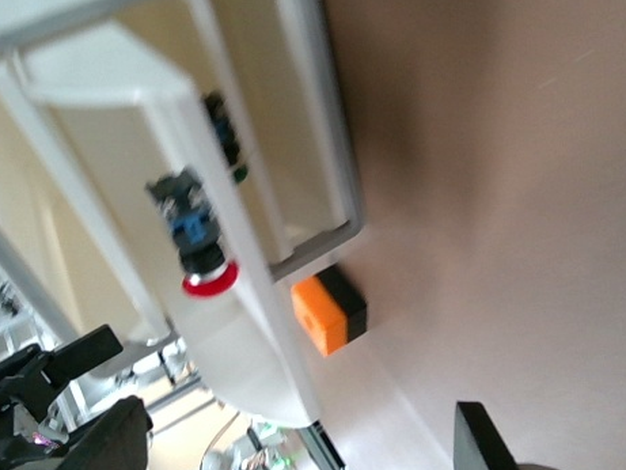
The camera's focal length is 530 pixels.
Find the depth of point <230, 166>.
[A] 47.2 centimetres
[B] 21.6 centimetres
A
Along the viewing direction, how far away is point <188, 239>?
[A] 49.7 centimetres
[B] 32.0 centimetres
B
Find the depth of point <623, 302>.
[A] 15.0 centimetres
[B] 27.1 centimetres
B
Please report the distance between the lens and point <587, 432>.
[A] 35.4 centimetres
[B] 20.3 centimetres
A
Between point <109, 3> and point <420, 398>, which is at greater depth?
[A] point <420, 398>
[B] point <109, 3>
A
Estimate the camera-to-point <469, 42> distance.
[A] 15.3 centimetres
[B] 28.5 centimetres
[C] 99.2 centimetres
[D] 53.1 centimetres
B
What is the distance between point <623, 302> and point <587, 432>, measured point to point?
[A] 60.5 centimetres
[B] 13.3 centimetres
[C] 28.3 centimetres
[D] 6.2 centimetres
B
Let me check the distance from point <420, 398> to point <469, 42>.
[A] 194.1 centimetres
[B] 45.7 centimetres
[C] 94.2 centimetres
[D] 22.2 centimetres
B
